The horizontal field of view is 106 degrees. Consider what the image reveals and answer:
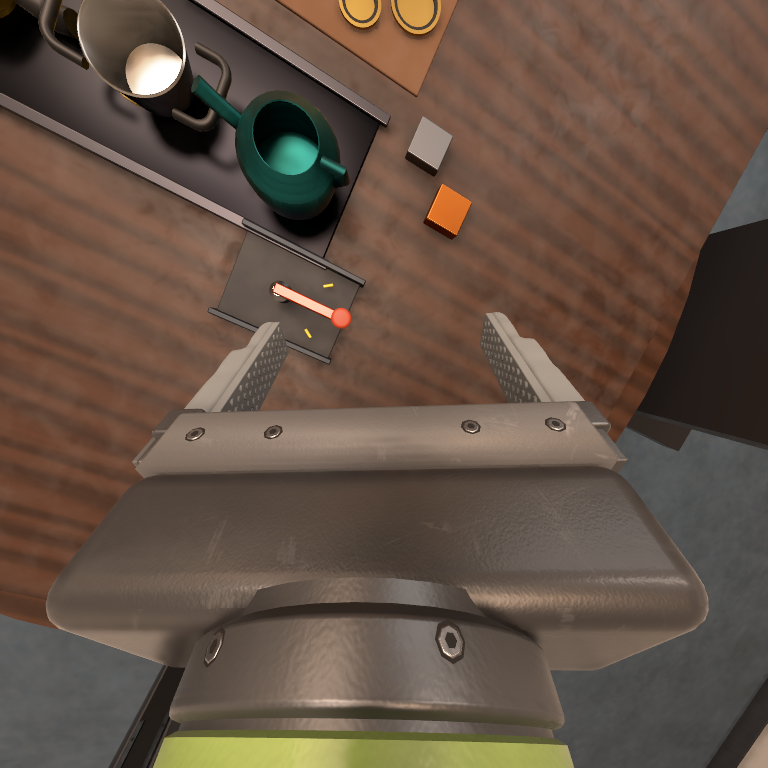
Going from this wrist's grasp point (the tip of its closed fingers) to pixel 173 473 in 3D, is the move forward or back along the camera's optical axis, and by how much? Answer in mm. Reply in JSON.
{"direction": "back", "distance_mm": 94}

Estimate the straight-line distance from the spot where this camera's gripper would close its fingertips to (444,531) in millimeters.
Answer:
124

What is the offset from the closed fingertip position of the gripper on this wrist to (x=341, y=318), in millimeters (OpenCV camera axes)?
(-49, -48, 173)

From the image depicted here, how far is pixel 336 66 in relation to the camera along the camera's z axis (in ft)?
1.188

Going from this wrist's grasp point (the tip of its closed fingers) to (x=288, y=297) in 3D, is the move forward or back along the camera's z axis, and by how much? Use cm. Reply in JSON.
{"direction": "forward", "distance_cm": 17.5}

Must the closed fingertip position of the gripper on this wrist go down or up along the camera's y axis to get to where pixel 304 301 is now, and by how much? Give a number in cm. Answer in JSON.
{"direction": "up", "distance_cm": 7.0}

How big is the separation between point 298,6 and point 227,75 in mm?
143

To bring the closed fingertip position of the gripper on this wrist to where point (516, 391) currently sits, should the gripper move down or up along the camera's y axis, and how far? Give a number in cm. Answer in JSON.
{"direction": "down", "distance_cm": 3.2}

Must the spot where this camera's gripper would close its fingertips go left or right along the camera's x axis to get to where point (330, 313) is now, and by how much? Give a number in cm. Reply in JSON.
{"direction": "left", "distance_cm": 6.4}

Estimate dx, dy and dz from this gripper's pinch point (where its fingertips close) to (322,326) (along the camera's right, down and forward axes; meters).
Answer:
(-0.086, -0.053, 0.245)

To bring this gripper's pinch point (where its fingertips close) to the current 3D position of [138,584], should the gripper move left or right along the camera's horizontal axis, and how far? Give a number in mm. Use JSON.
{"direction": "left", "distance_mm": 40}

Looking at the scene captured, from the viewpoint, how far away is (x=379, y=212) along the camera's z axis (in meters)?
0.399

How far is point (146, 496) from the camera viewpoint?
60 millimetres

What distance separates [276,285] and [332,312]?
0.070 m

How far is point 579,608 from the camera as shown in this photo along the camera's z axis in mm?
43

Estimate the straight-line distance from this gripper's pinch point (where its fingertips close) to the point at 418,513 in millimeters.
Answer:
120

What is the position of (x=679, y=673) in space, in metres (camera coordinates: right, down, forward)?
(1.929, 1.890, 1.867)

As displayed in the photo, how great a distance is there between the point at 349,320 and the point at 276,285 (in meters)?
0.093

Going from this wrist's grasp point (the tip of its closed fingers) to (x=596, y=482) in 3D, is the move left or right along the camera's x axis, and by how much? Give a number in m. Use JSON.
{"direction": "right", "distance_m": 0.044}

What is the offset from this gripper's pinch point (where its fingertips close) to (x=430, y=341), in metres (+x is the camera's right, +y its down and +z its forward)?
(0.073, -0.037, 0.281)
